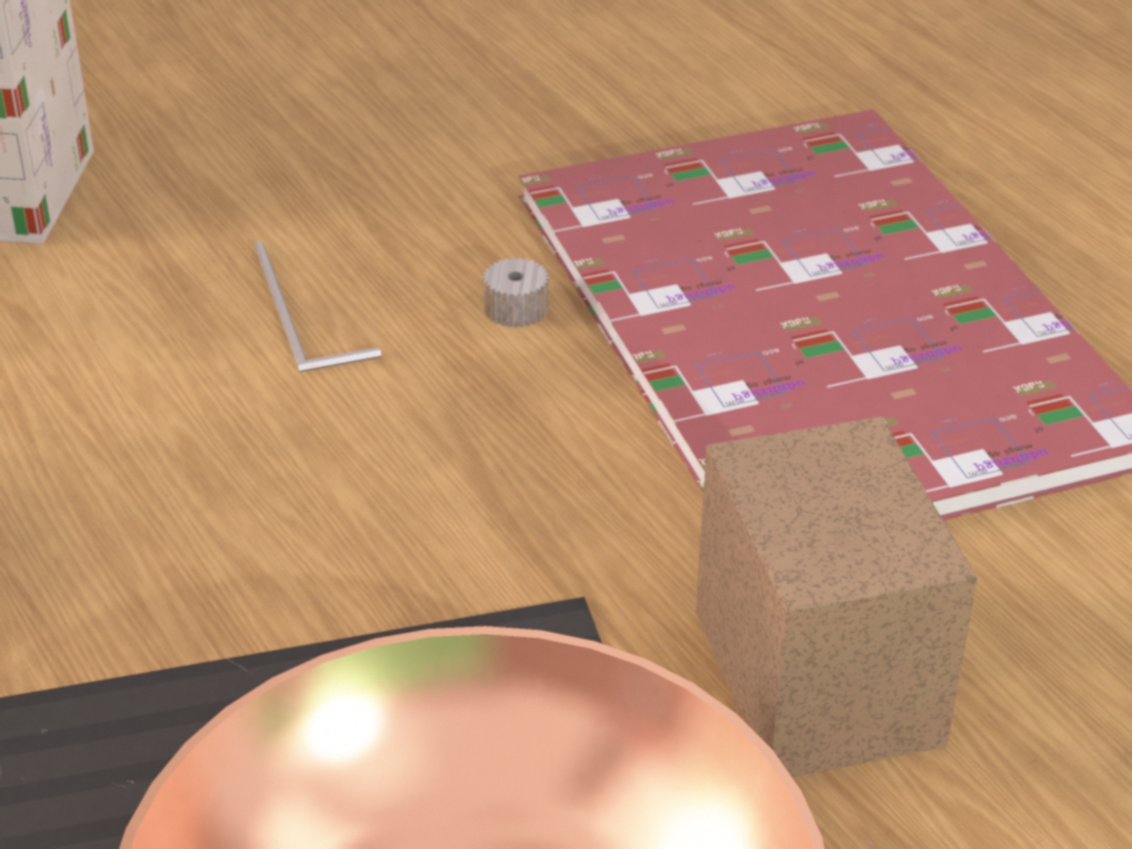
checking depth order, the hex key located at <291, 330> or pixel <704, 744> nearer the camera? Tell me briefly. -> Pixel <704, 744> is nearer the lens.
What's the depth to pixel <1005, 359>, in cm? Tell me briefly. -> 76.2 centimeters from the camera.
Tell me the distance from the viewpoint to the gear located at <516, 292>. I need it in cm. Tell me briefly. -> 78.5 centimeters.
Say which is nearer to the lens: pixel <535, 25> or pixel <259, 659>. Tell me briefly. -> Going with pixel <259, 659>.
Need depth of the box located at <832, 595> from the camera. I need it in cm. Tell me briefly. -> 57.8 centimeters, roughly.
What is the distance between pixel <259, 659> and the gear located at <516, 292>, measured point to point, in cm? Tell me briefly. -> Around 19.5 centimeters.
